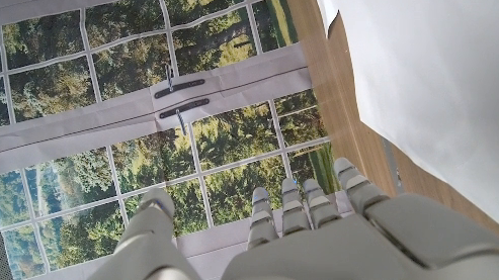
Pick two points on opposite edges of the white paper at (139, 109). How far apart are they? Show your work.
Physical size ~ 9.8 cm
Edges: (135, 92), (146, 134)
Size in the image = sqrt((146 - 135)**2 + (134 - 92)**2) = 43 px
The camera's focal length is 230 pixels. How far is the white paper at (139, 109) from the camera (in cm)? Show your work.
Distance from the camera = focal length * physical size / size in the image = 230 * 9.8 / 43 = 52.4 cm
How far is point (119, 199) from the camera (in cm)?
52.4
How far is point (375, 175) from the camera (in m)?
0.31
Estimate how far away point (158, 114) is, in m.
0.53
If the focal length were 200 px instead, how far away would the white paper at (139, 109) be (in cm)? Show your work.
Distance from the camera = focal length * physical size / size in the image = 200 * 9.8 / 43 = 45.6 cm
